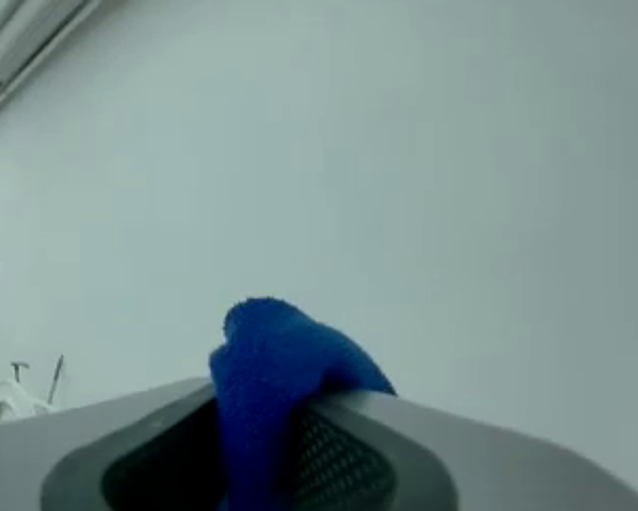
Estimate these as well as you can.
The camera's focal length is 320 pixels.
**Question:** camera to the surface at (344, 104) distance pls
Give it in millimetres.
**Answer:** ~773 millimeters.

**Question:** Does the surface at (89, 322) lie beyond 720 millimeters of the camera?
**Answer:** Yes.

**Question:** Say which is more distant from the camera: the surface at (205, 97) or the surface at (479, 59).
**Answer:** The surface at (205, 97).

